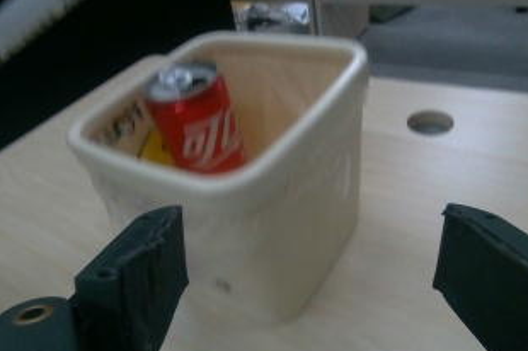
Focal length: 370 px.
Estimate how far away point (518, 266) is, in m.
0.07
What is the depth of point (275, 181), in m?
0.18
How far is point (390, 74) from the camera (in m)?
1.77
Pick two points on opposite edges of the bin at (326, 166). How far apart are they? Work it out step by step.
Physical size ≈ 19.9 cm
Opposite edges: (83, 166), (360, 186)
Apparent size = √((360 - 83)² + (186 - 166)²) = 278 px
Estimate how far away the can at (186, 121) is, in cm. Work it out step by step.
Physical size ≈ 5.4 cm
Opposite edges: (158, 131), (233, 107)
Apparent size = √((233 - 158)² + (131 - 107)²) = 79 px
Distance from the camera = focal length · physical size / apparent size = 370 · 5.4 / 79 = 25.3 cm
